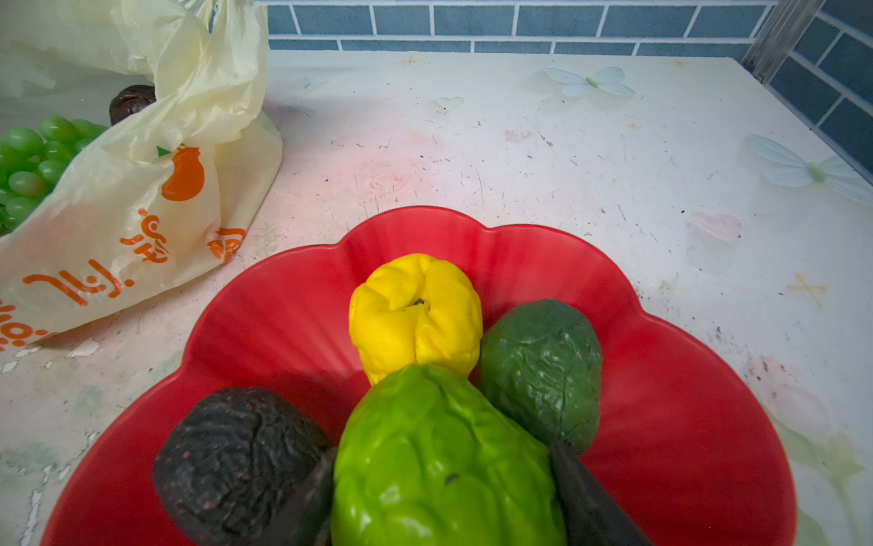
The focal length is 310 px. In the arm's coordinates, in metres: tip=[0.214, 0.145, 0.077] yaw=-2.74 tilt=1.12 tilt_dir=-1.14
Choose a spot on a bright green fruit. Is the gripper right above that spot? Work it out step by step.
Bright green fruit: at (425, 426)
Going straight down, the gripper lands at: (440, 460)
Error right in the picture ≈ -0.002 m
Error up in the picture ≈ 0.003 m
Picture right, in the arm's axes = (cos(yaw), sin(yaw)) = (cos(-2.74), sin(-2.74)) = (-0.920, -0.391)
Picture up, in the arm's axes = (-sin(yaw), cos(yaw)) = (0.391, -0.920)
Move = error right · picture right + error up · picture up = -0.002 · (-0.920, -0.391) + 0.003 · (0.391, -0.920) = (0.003, -0.002) m
New position = tip + move = (0.214, 0.145) + (0.003, -0.002) = (0.217, 0.143) m
Length of the move = √(0.003² + (-0.002)²) = 0.004 m
Lined up (within 0.02 m)? 0.004 < 0.02, so yes
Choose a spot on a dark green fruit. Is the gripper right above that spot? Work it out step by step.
Dark green fruit: at (543, 369)
Going straight down, the gripper lands at: (440, 460)
Error right in the picture ≈ 0.039 m
Error up in the picture ≈ 0.030 m
Picture right, in the arm's axes = (cos(yaw), sin(yaw)) = (cos(-2.74), sin(-2.74)) = (-0.920, -0.391)
Picture up, in the arm's axes = (-sin(yaw), cos(yaw)) = (0.391, -0.920)
Move = error right · picture right + error up · picture up = 0.039 · (-0.920, -0.391) + 0.030 · (0.391, -0.920) = (-0.024, -0.043) m
New position = tip + move = (0.214, 0.145) + (-0.024, -0.043) = (0.190, 0.102) m
Length of the move = √((-0.024)² + (-0.043)²) = 0.049 m
Lined up (within 0.02 m)? 0.049 ≥ 0.02, so no
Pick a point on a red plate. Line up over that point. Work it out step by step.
Red plate: at (661, 378)
Going straight down, the gripper lands at: (440, 460)
Error right in the picture ≈ 0.099 m
Error up in the picture ≈ 0.035 m
Picture right, in the arm's axes = (cos(yaw), sin(yaw)) = (cos(-2.74), sin(-2.74)) = (-0.920, -0.391)
Picture up, in the arm's axes = (-sin(yaw), cos(yaw)) = (0.391, -0.920)
Move = error right · picture right + error up · picture up = 0.099 · (-0.920, -0.391) + 0.035 · (0.391, -0.920) = (-0.077, -0.071) m
New position = tip + move = (0.214, 0.145) + (-0.077, -0.071) = (0.137, 0.074) m
Length of the move = √((-0.077)² + (-0.071)²) = 0.105 m
Already lined up (within 0.02 m)? 0.105 ≥ 0.02, so no
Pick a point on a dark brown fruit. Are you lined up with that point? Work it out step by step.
Dark brown fruit: at (235, 454)
Going straight down, the gripper lands at: (440, 460)
Error right in the picture ≈ -0.075 m
Error up in the picture ≈ 0.006 m
Picture right, in the arm's axes = (cos(yaw), sin(yaw)) = (cos(-2.74), sin(-2.74)) = (-0.920, -0.391)
Picture up, in the arm's axes = (-sin(yaw), cos(yaw)) = (0.391, -0.920)
Move = error right · picture right + error up · picture up = -0.075 · (-0.920, -0.391) + 0.006 · (0.391, -0.920) = (0.071, 0.024) m
New position = tip + move = (0.214, 0.145) + (0.071, 0.024) = (0.285, 0.169) m
Length of the move = √(0.071² + 0.024²) = 0.075 m
Lined up (within 0.02 m)? 0.075 ≥ 0.02, so no
